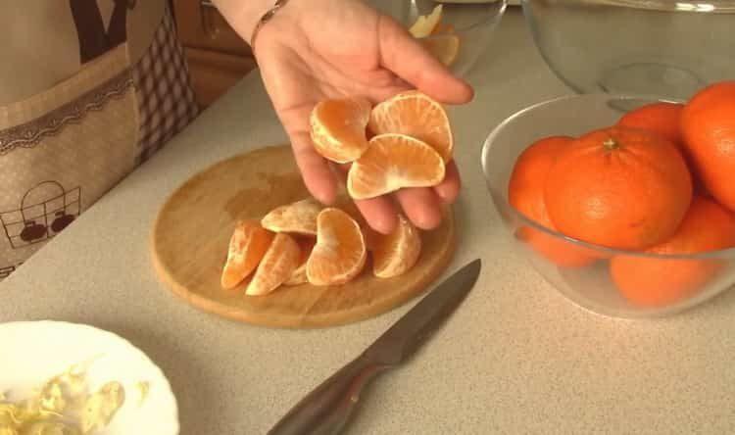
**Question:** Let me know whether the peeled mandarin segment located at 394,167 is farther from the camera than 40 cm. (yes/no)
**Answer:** yes

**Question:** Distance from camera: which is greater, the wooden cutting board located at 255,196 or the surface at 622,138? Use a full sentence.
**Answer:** Seen from the camera, of the wooden cutting board located at 255,196 and the surface at 622,138 the further one is the wooden cutting board located at 255,196.

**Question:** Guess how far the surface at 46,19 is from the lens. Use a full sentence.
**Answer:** The z-distance from the camera to the surface at 46,19 is 71.1 cm.

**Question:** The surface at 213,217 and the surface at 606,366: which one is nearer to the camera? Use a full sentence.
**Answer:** From the camera's viewpoint, the closer of the surface at 213,217 and the surface at 606,366 is the surface at 606,366.

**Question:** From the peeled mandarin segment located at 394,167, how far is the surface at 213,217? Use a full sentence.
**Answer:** As the crow flies, the peeled mandarin segment located at 394,167 to the surface at 213,217 is 13.1 cm.

